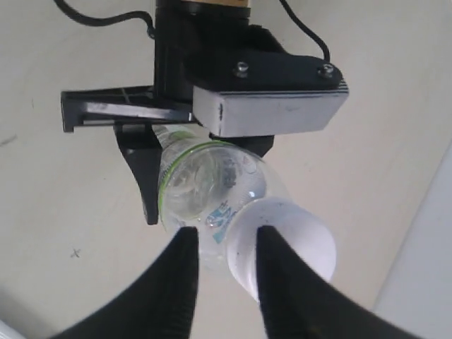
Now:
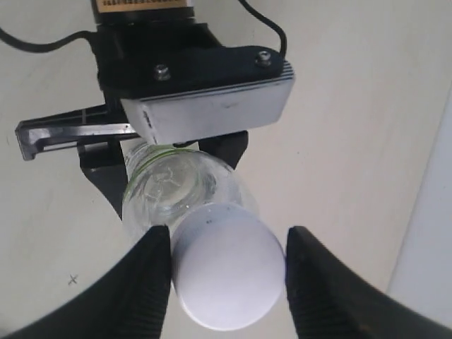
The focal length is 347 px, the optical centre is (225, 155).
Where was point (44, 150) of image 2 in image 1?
[84, 124]
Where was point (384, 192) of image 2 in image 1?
[381, 213]
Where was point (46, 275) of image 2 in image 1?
[54, 244]
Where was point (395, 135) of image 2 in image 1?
[399, 159]
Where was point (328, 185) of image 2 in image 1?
[330, 198]
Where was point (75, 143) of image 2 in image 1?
[113, 121]
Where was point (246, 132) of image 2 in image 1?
[274, 135]
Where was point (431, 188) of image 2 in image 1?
[425, 216]
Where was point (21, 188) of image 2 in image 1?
[43, 156]
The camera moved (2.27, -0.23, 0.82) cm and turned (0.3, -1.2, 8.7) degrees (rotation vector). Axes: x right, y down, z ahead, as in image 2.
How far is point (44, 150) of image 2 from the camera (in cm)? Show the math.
Match in image 1: (84, 124)
Lens distortion: small
With the camera's turn undone = (84, 124) rotated by (-0.3, 1.2, -8.7) degrees = (90, 147)
Disparity in x = 90 - 44 = 46 px
Pixels from centre = 90 - 225 = -135 px
Depth = (focal length * move right - pixels from centre * move ahead) / disparity = (347 * 2.27 - (-135) * 0.82) / 46 = (787.69 - (-110.7)) / 46 = 898.39 / 46 = 19.5 cm
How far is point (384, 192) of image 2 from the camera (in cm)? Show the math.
Match in image 1: (381, 213)
Lens distortion: small
With the camera's turn undone = (381, 213) rotated by (-0.3, 1.2, -8.7) degrees = (397, 190)
Disparity in x = 397 - 384 = 13 px
Pixels from centre = 397 - 225 = 172 px
Depth = (focal length * move right - pixels from centre * move ahead) / disparity = (347 * 2.27 - 172 * 0.82) / 13 = (787.69 - 141.04) / 13 = 646.65 / 13 = 49.7 cm
